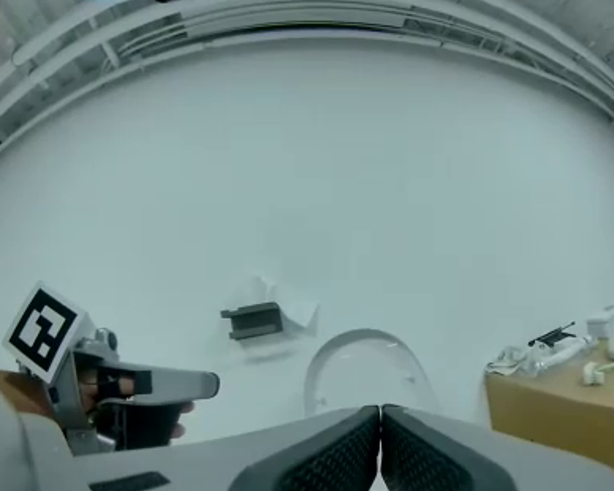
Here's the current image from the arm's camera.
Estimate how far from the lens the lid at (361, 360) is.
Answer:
609 mm.
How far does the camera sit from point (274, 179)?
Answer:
961 mm.
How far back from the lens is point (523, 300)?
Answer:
754 mm.
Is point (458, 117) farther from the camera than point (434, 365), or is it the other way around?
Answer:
Point (458, 117).
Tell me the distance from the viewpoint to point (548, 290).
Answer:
753 mm.
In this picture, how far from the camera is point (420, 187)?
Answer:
927 mm.
